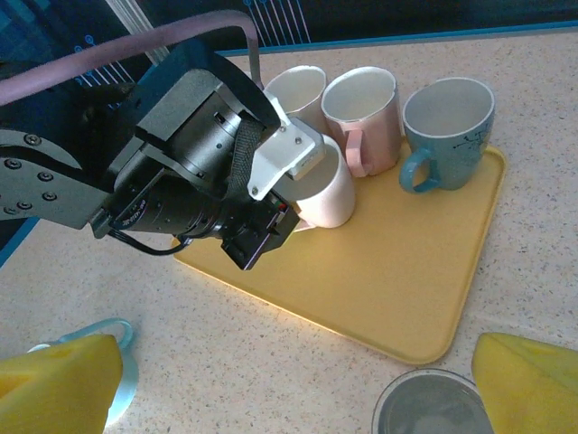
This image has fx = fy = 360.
Query: In the camera image, which way does the gripper travel when it goes straight from the pink mug at 359,101 over to the light blue mug at 448,117: right or left?
Result: right
Query: After rotating the image a quarter turn to the right, would the light blue mug at 448,117 sit below or above the pink mug at 359,101?
Result: below
Query: To reach the yellow tray at 384,279 from the image centre, should the gripper move away from or towards the image's right edge?
Result: towards
Query: If the camera swivels sideways, in which direction, right or left, is the yellow tray at 384,279 lost before it is ever centred?
Result: left
